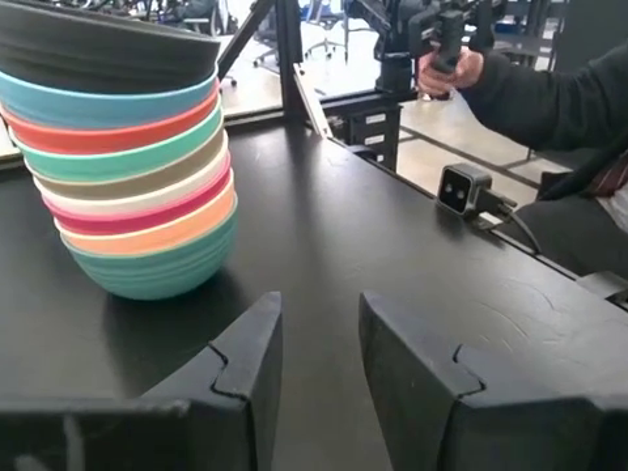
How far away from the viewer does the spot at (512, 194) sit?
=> It's 2.442m away.
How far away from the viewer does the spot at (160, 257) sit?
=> It's 0.315m away.
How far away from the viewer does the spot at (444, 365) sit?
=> It's 0.068m away.
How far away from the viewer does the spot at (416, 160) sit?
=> It's 2.907m away.
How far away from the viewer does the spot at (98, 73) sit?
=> It's 0.233m away.
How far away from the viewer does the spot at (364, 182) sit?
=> It's 0.556m away.
